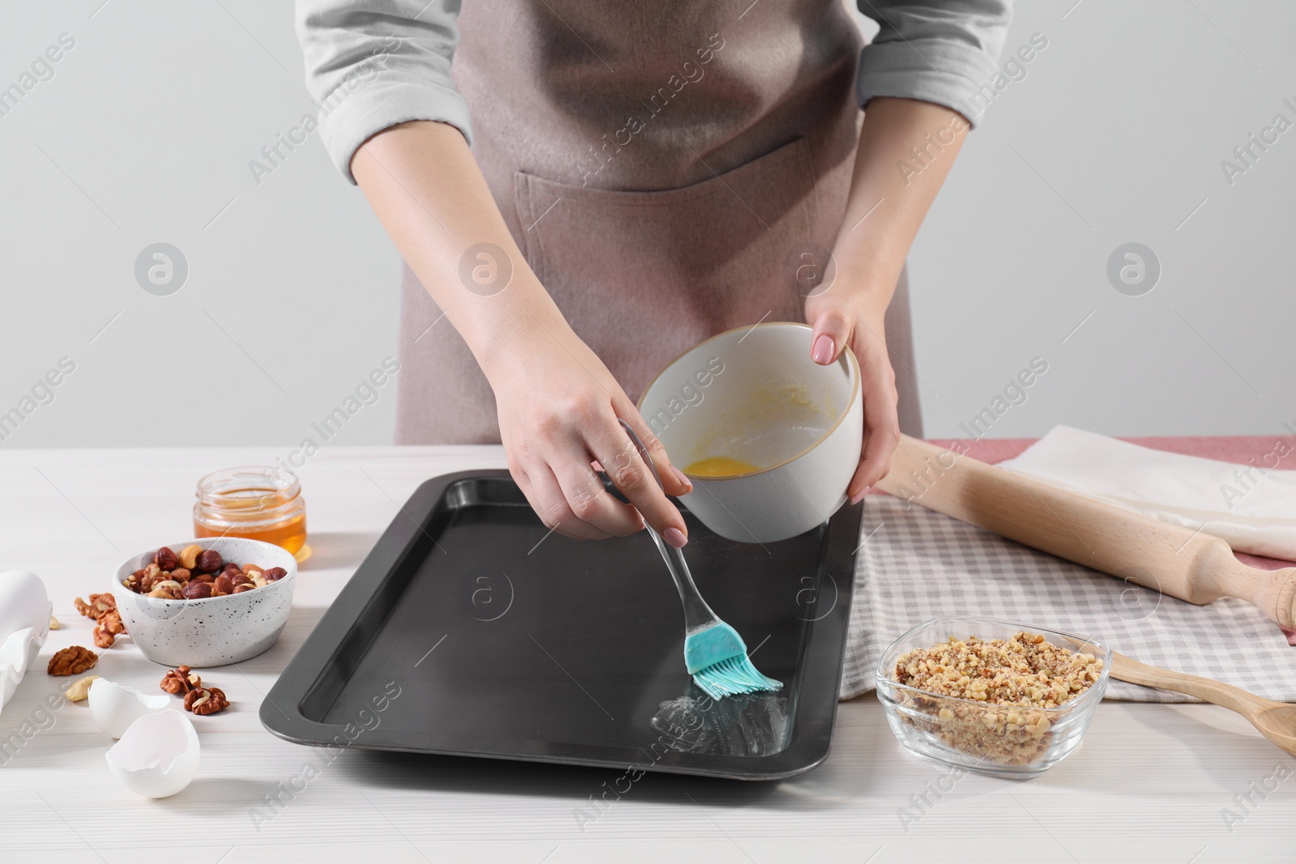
Taking its longest dimension, the glass bowl of ground nuts at x=991, y=693 measures about 4.5 inches.
The distance separating the glass honey jar at x=253, y=507 and the glass bowl of ground nuts at x=991, y=693 is roughly 18.7 inches.
The real-world length of the glass honey jar comes to approximately 2.8 inches.
The speckled ceramic bowl at x=209, y=615 is approximately 3.7 inches in width.
The white ceramic bowl at x=761, y=429 has a depth from the camera of 40.3 inches.
